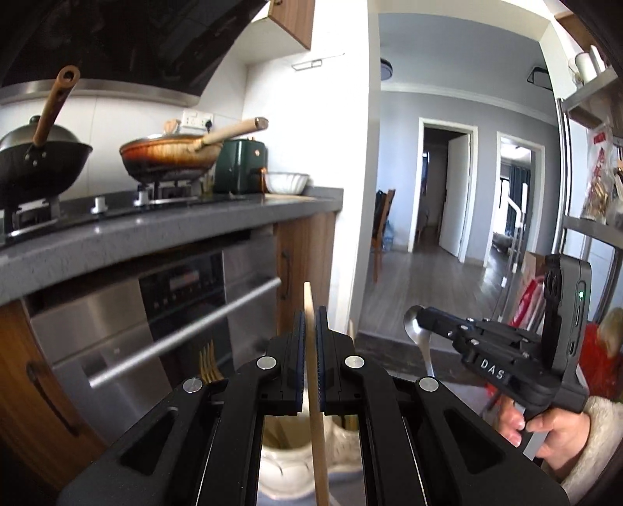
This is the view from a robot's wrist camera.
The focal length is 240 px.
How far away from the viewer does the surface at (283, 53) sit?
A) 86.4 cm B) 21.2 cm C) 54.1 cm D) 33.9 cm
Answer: A)
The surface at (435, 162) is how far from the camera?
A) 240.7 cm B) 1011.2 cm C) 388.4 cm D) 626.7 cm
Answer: C)
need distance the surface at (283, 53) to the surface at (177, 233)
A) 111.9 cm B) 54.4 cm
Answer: A)
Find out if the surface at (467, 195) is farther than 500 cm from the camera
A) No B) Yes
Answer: A)
